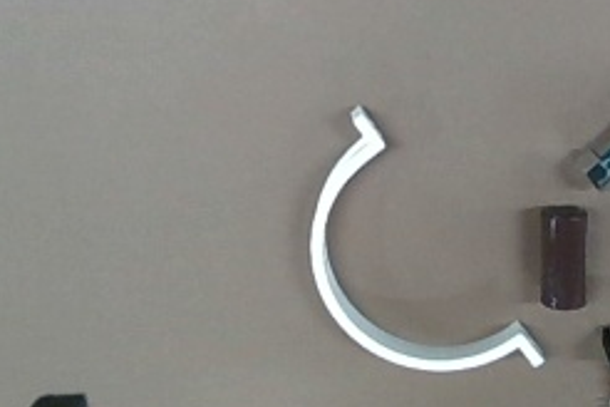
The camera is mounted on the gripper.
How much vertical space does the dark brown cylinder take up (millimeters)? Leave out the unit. 22
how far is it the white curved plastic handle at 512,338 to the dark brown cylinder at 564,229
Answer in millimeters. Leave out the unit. 80
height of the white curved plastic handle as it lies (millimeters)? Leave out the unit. 21
